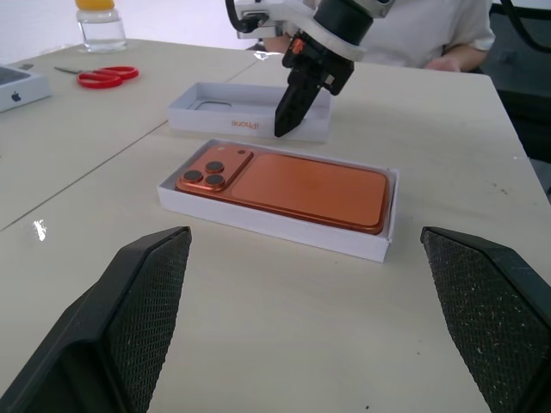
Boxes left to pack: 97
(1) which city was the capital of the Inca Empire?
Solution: Cusco was the capital of the Inca Empire.
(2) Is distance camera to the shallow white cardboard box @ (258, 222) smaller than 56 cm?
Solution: yep
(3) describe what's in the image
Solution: A gripper's two dark jaws frame a table with an orange phone in an open white box, another open white box behind it, scissors, a bottle, and another robot arm reaching in.
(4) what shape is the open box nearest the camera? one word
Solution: Rectangular
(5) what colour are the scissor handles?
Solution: red
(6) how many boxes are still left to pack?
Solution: There are 97 boxes left to pack.
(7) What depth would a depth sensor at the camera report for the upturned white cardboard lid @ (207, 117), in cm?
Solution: 37.8
